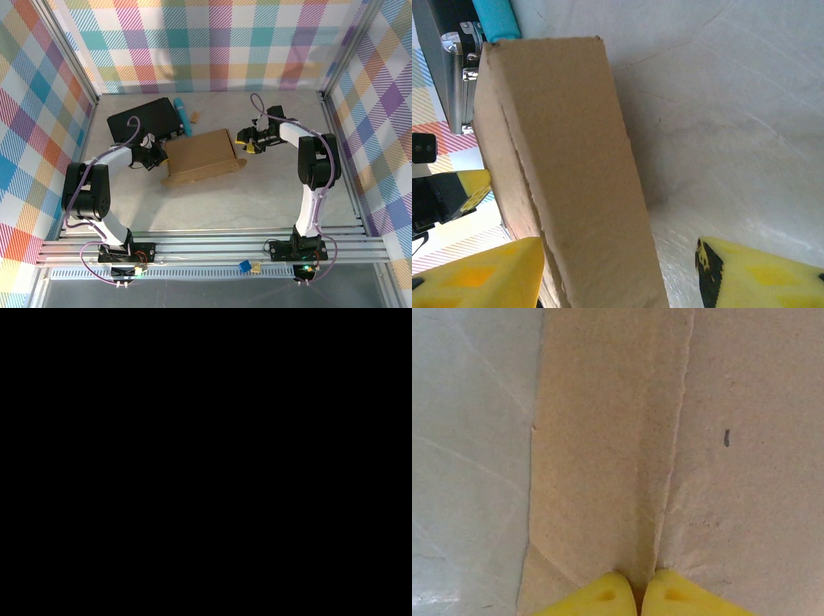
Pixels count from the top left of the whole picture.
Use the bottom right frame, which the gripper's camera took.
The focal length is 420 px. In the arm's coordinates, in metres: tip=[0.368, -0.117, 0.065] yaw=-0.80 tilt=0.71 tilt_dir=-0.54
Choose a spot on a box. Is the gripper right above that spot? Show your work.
Box: pixel (780, 418)
Going straight down, the gripper lands at: (587, 560)
Error right in the image ≈ 0.046 m
Error up in the image ≈ 0.035 m
Image right, in the arm's axes = (cos(yaw), sin(yaw)) = (cos(-0.80), sin(-0.80)) = (0.697, -0.717)
Image up, in the arm's axes = (-sin(yaw), cos(yaw)) = (0.717, 0.697)
Move = error right * image right + error up * image up = 0.046 * (0.697, -0.717) + 0.035 * (0.717, 0.697) = (0.057, -0.009) m
Target = tip + move = (0.368, -0.117) + (0.057, -0.009) = (0.425, -0.126) m
Distance to move = sqrt(0.057^2 + (-0.009)^2) = 0.058 m
Lined up (within 0.02 m)? 0.058 >= 0.02, so no
